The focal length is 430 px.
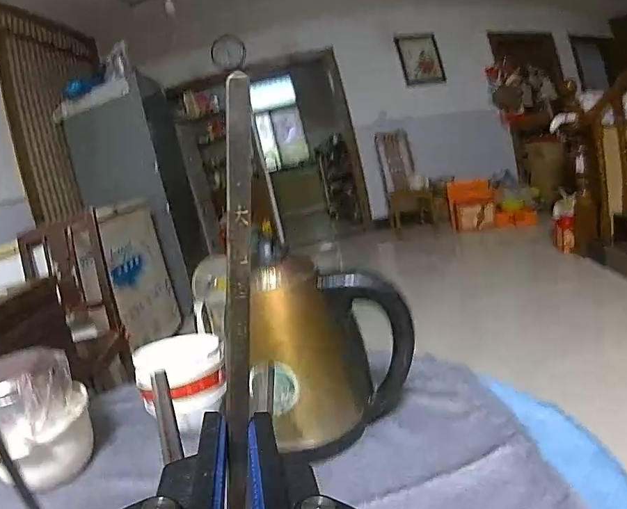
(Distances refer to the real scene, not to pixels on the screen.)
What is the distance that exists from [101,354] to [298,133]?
396.1cm

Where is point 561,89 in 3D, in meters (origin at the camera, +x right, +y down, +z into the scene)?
(3.098, -2.071, 4.330)

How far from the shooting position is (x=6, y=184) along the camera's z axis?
196.3 centimetres

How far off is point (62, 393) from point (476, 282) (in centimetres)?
256.7

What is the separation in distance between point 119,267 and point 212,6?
136.95 inches

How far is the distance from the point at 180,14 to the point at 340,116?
204.3 centimetres

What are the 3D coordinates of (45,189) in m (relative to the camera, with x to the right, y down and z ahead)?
(-1.688, -0.473, 2.347)

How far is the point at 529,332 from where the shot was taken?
185.7 cm

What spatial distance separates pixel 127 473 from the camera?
433 millimetres

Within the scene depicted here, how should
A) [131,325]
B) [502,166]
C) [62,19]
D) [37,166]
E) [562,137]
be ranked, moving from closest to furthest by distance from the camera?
[131,325] → [37,166] → [62,19] → [562,137] → [502,166]

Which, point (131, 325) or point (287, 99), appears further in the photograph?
point (287, 99)

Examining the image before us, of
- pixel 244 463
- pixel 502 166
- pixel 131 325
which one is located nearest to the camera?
pixel 244 463

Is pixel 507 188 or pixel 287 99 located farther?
pixel 287 99

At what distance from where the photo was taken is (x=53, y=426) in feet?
1.32

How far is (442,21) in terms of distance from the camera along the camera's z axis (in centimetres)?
418.8

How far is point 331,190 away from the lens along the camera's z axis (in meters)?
5.04

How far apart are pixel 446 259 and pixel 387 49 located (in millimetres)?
2517

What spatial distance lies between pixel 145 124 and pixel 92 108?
1.417 feet

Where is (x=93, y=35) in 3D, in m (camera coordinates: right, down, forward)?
(-2.034, -2.287, 3.460)

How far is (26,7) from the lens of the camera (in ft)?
7.58

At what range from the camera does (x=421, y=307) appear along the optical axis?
239.7 centimetres

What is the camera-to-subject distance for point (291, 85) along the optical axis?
460.4 centimetres

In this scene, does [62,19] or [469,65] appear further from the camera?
[469,65]
